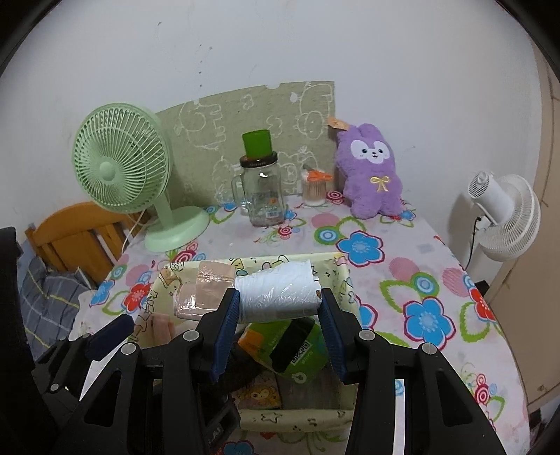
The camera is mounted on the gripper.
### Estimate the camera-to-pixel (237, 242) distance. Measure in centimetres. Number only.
40.5

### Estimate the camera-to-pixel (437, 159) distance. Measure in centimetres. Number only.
47.1

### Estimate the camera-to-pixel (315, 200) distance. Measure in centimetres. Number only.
47.2

